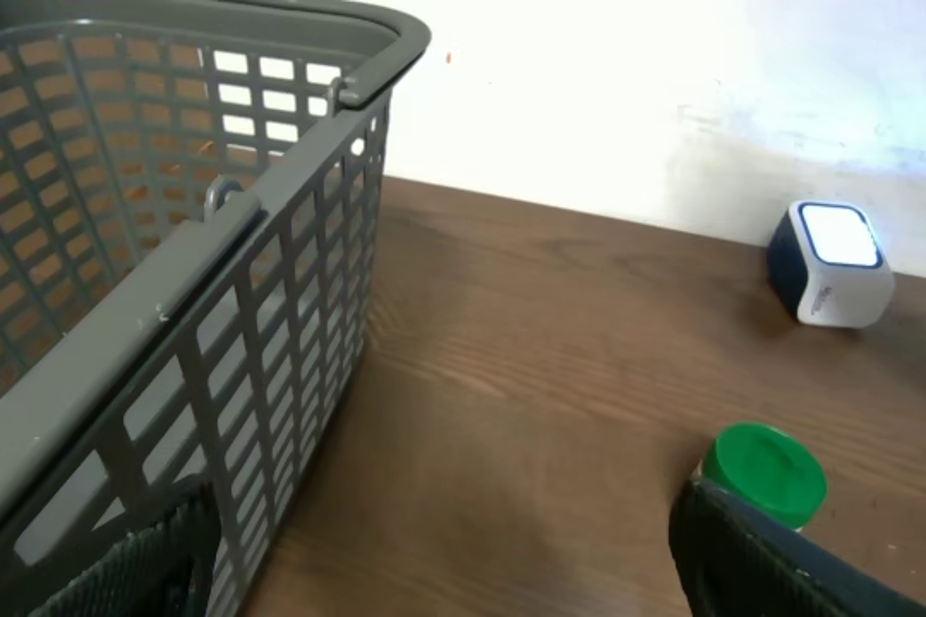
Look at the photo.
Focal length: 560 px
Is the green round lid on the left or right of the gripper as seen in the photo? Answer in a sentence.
That's right.
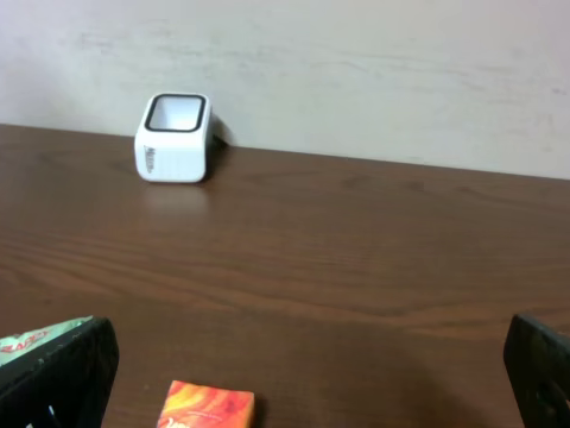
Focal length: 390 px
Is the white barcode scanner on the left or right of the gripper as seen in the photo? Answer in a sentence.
That's left.
